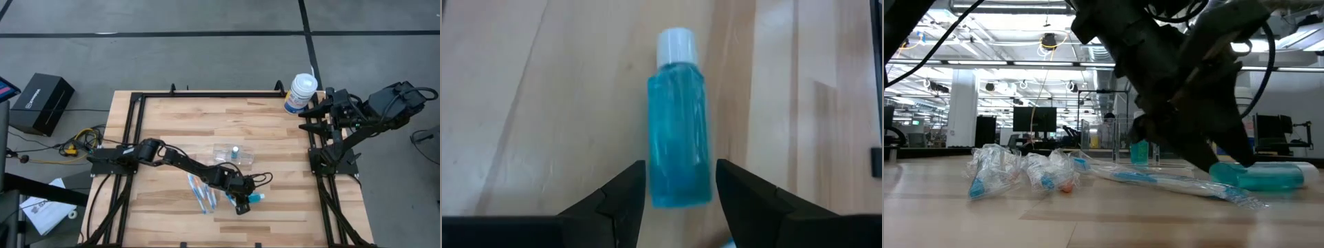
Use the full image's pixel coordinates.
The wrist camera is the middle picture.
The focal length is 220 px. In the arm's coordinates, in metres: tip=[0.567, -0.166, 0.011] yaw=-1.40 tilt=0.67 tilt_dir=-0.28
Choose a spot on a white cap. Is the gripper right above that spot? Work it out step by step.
White cap: at (676, 48)
Where the gripper would land: (684, 164)
Gap right in the image ~ -0.008 m
Gap up in the image ~ 0.056 m
Image right, in the arm's axes = (cos(yaw), sin(yaw)) = (cos(-1.40), sin(-1.40)) = (0.170, -0.985)
Image up, in the arm's axes = (-sin(yaw), cos(yaw)) = (0.985, 0.170)
Move = gap right * image right + gap up * image up = -0.008 * (0.170, -0.985) + 0.056 * (0.985, 0.170) = (0.054, 0.017) m
Goal = tip + move = (0.567, -0.166) + (0.054, 0.017) = (0.621, -0.149) m
Length of the move = sqrt(0.054**2 + 0.017**2) = 0.057 m
Lined up (within 0.02 m)? 0.057 >= 0.02, so no
